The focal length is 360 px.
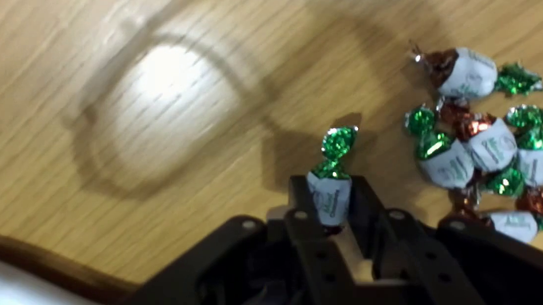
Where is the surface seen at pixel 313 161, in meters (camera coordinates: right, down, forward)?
(0.021, 0.004, 0.183)

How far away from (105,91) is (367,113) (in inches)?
4.91

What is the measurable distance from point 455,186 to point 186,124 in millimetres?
131

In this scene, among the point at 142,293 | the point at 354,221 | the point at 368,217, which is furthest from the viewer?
the point at 354,221

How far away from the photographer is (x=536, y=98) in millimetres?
173

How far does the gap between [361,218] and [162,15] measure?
0.399 feet

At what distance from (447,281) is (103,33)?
0.536 feet

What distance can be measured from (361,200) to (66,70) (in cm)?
14.5

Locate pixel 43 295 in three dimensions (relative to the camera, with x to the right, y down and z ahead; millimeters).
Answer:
(-121, 76, 188)

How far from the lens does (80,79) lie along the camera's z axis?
16.9 centimetres

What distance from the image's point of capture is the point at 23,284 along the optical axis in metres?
0.188

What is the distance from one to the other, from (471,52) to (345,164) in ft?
0.238

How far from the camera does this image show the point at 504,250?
0.354ft

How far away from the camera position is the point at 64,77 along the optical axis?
0.554 ft

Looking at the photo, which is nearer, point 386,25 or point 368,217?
point 368,217

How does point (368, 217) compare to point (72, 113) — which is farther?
point (72, 113)

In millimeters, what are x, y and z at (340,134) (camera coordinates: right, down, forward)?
(32, -8, 169)

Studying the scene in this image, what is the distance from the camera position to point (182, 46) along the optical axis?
16.4 centimetres

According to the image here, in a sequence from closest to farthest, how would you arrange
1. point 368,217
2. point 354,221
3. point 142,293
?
point 142,293 < point 368,217 < point 354,221

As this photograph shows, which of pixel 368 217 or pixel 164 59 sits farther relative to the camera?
pixel 164 59

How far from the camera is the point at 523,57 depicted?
167 millimetres

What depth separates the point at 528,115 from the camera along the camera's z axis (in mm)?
170

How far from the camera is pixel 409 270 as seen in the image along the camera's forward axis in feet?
0.312
